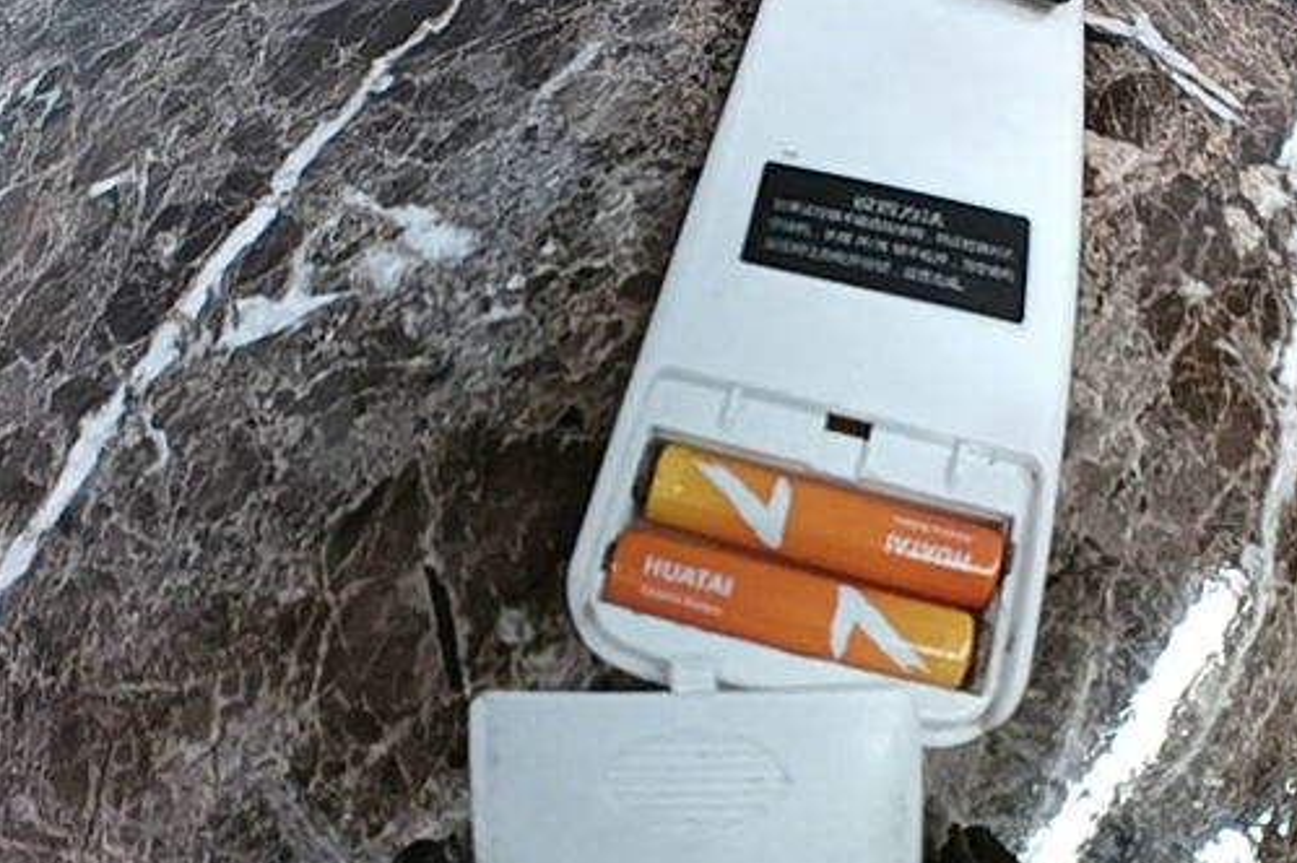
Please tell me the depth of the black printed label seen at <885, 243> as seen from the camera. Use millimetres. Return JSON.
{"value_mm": 112}
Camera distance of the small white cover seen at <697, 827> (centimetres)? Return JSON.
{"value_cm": 8.7}
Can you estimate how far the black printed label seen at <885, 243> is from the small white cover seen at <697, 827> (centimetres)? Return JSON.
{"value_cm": 7.5}
